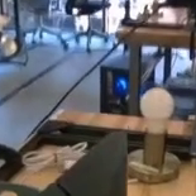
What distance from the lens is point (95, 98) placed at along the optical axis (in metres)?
3.665

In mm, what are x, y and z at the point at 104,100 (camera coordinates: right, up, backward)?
(49, -16, -2816)

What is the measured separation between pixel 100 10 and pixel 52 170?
392.9 centimetres

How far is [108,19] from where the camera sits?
4.695 meters

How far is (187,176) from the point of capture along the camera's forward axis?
740 mm

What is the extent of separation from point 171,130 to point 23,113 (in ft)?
8.663

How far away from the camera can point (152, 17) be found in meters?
2.250

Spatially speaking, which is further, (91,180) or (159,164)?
(159,164)

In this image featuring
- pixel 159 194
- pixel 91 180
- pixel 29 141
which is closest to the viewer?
pixel 91 180

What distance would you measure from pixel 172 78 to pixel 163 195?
8.690ft

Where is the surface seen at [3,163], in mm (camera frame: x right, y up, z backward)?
(-171, -120, -770)

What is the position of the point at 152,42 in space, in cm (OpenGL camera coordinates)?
(27.7, 28.0, -204.2)

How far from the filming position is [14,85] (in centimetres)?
408.3

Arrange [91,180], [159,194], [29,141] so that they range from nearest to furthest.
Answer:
[91,180] < [159,194] < [29,141]

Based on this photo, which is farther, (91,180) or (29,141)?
(29,141)

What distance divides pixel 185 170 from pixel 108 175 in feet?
2.328

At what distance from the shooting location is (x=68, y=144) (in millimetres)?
852

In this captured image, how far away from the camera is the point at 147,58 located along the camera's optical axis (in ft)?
8.283

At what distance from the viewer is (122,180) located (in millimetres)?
88

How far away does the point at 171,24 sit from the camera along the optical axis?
2097 mm

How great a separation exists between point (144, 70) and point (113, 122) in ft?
5.000

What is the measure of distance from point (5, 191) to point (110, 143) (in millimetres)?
521
